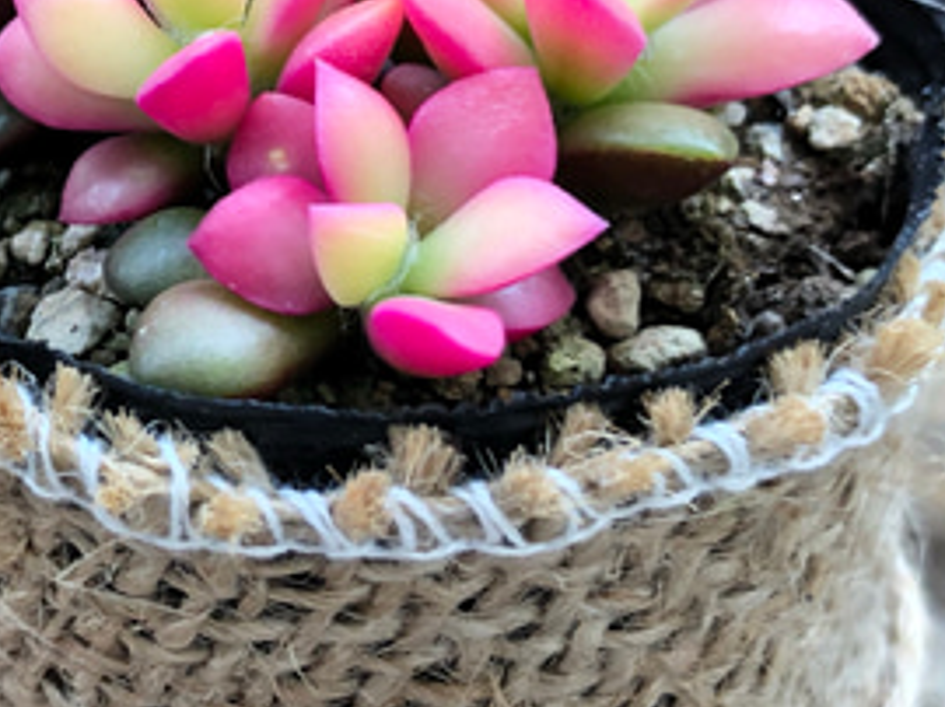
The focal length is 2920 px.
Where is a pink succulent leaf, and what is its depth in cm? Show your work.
Pixel: (754, 43)
Edge pixels: (631, 82), (859, 15)
Apparent size = sqrt((859 - 631)**2 + (82 - 15)**2) = 238 px
True size ~ 1.5 cm
Distance from the camera = focal length * true size / apparent size = 2920 * 1.5 / 238 = 18.4 cm
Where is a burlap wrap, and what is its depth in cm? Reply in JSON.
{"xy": [348, 698], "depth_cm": 18.8}
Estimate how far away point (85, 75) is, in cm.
18.2
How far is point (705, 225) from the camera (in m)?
0.191
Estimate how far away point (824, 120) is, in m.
0.200
